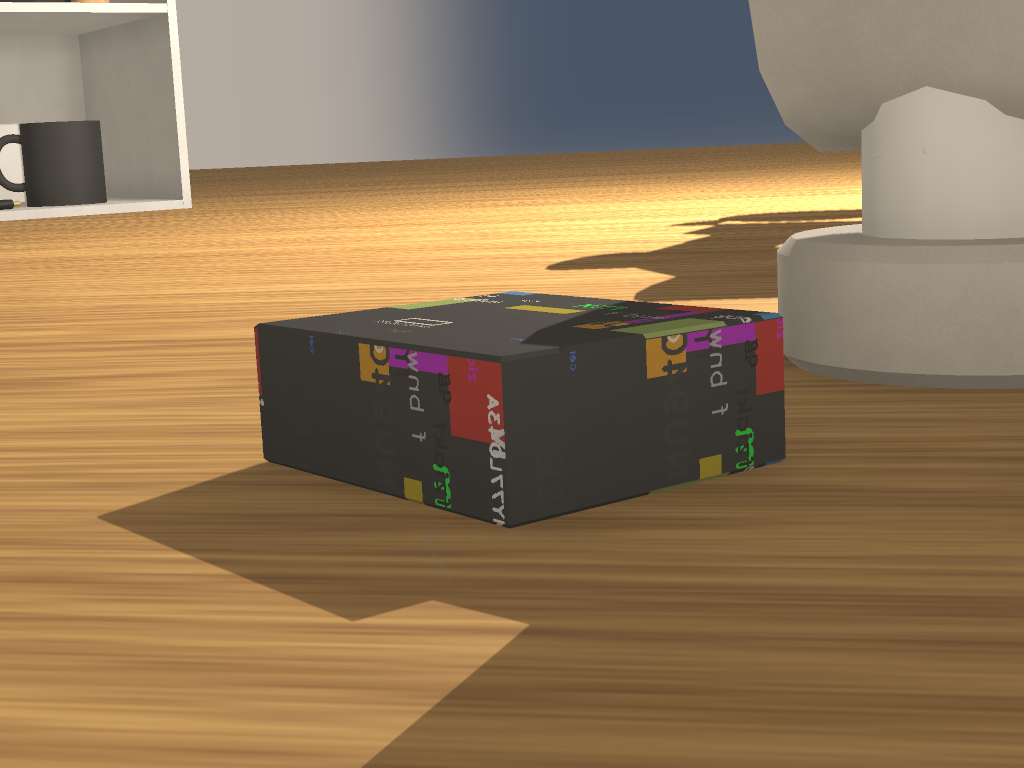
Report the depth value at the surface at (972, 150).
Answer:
15.1 inches
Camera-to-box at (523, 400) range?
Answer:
10.3 inches
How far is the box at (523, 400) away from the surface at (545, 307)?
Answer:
2.7 inches
